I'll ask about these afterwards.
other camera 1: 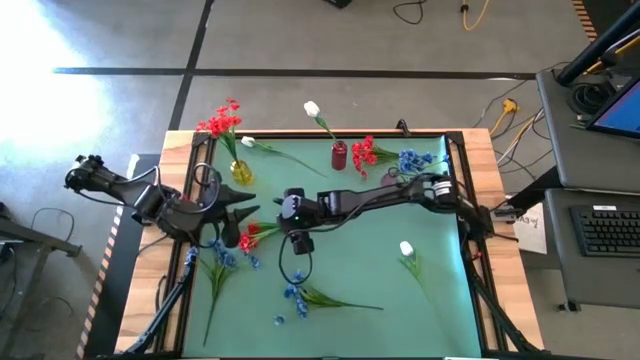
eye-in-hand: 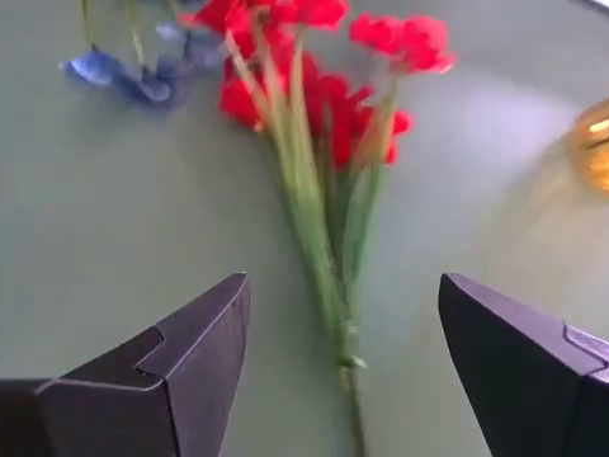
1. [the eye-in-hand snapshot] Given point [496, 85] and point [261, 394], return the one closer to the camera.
Point [261, 394].
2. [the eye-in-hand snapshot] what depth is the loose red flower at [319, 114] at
Around 20.7 centimetres.
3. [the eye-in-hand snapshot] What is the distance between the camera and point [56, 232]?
Around 17.4 centimetres.
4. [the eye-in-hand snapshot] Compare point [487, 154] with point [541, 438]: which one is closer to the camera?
Point [541, 438].
